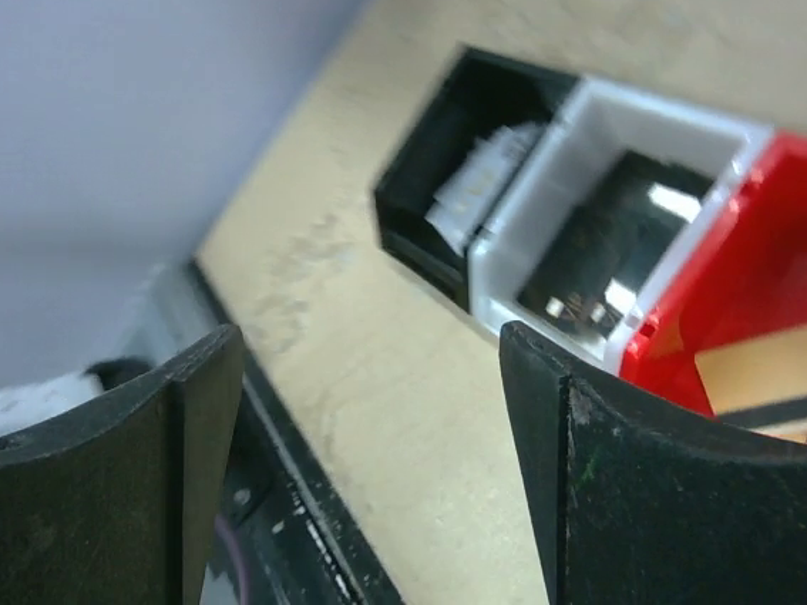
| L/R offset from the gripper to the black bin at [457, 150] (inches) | right 3 |
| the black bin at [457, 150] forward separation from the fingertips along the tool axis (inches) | 12 |
